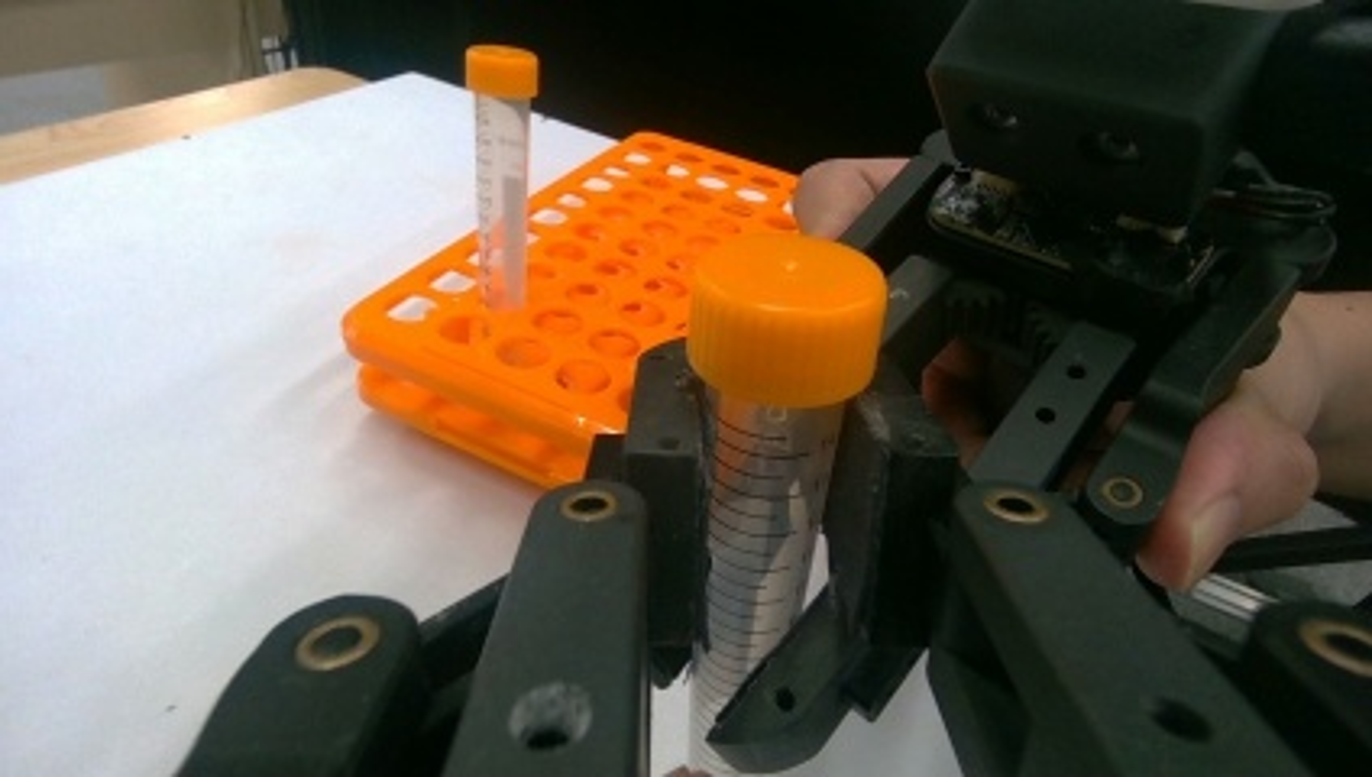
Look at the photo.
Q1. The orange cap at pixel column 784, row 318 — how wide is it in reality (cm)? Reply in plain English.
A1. A grasp on the orange cap at pixel column 784, row 318 requires a jaw opening of about 2.2 cm.

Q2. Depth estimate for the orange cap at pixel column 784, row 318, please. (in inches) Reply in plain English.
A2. Along the camera's viewing axis, the orange cap at pixel column 784, row 318 is 3.0 in out.

